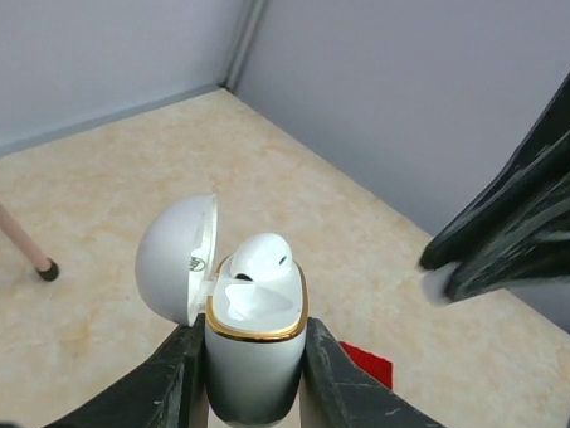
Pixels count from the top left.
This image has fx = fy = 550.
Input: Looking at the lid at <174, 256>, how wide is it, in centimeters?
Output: I'd say 1.7 centimeters.
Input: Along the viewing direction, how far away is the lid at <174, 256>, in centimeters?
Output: About 11.9 centimeters from the camera.
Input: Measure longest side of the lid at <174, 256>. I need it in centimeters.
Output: 2.9 centimeters, roughly.
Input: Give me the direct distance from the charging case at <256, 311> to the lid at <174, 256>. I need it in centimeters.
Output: approx 2.2 centimeters
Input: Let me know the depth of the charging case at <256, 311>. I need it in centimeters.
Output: I'd estimate 11.6 centimeters.
